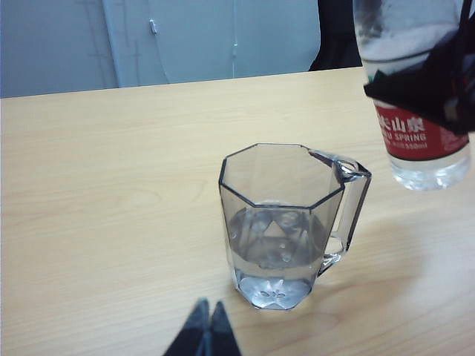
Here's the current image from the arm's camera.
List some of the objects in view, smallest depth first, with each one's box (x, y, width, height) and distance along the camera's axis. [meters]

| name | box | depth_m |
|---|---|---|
| clear glass mug | [219, 143, 152, 166] | 0.189 |
| black chair | [309, 0, 52, 71] | 1.568 |

